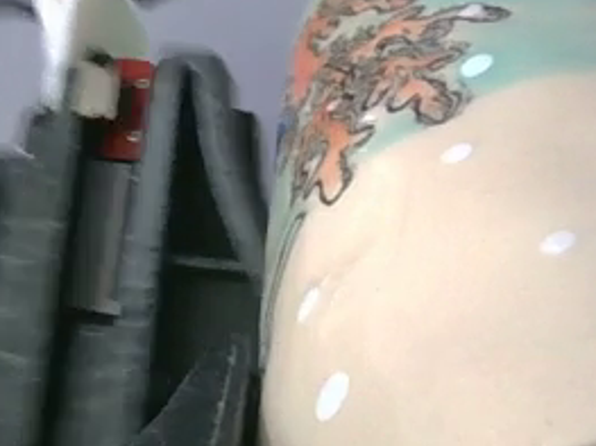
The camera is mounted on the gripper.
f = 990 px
- the spot at (508, 157) z distance from camera: 11 cm.
- camera range to the spot at (424, 361): 9 cm.
- the spot at (5, 204)/the spot at (504, 245) closer to camera: The spot at (504, 245).
- nearest pick (the spot at (227, 50), the spot at (100, 200)): The spot at (100, 200).
- the spot at (91, 168) z distance from camera: 18 cm.
